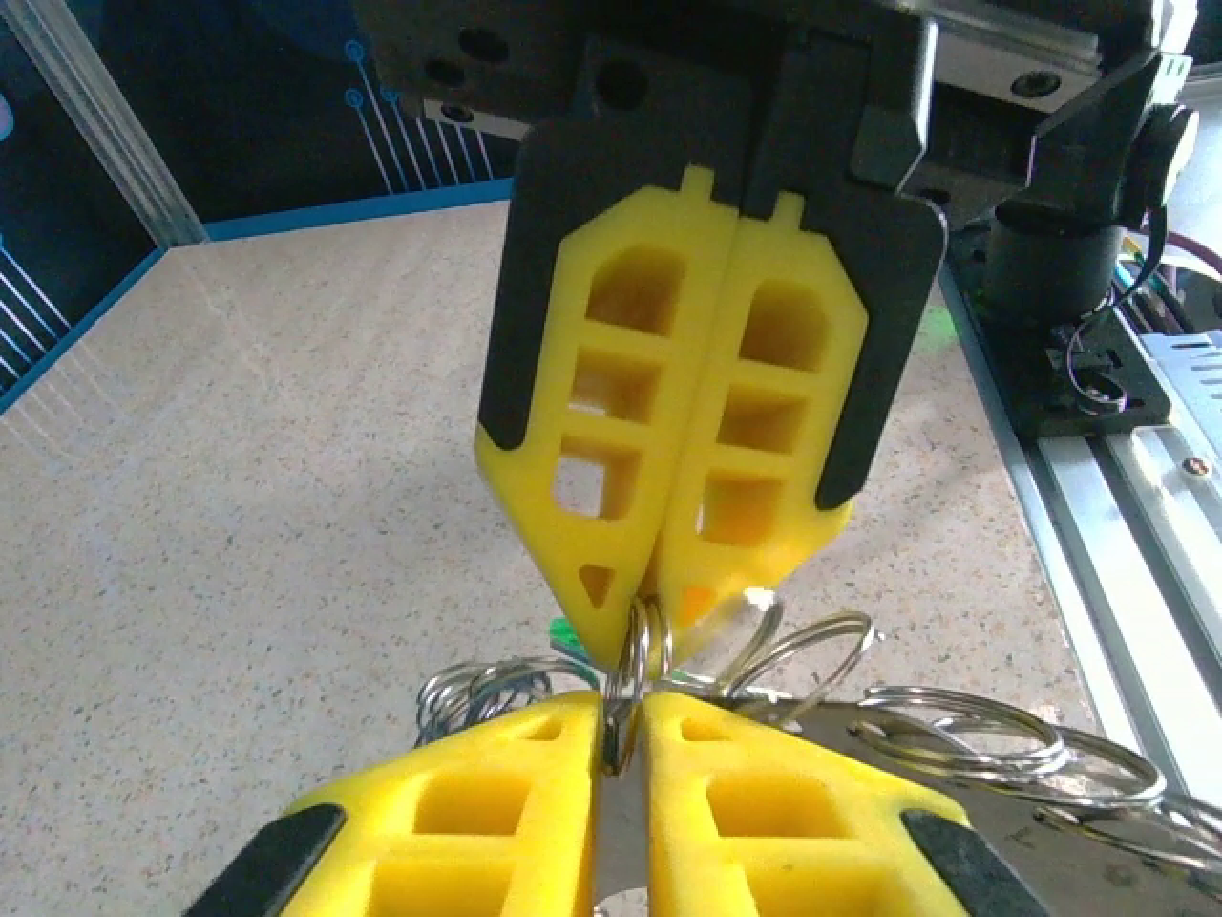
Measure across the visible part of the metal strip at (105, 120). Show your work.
Actual span ≈ 5.0 cm
Opposite edges: (83, 135), (128, 105)
Span in pixels = √((128 - 83)² + (135 - 105)²) = 54 px
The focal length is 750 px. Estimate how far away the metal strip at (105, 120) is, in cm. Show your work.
Distance = focal length · actual span / span in pixels = 750 · 5.0 / 54 = 69.4 cm
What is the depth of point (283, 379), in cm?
53.7
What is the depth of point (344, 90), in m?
0.69
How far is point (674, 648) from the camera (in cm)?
10.1
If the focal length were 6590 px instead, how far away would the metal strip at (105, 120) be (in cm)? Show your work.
Distance = focal length · actual span / span in pixels = 6590 · 5.0 / 54 = 610.2 cm
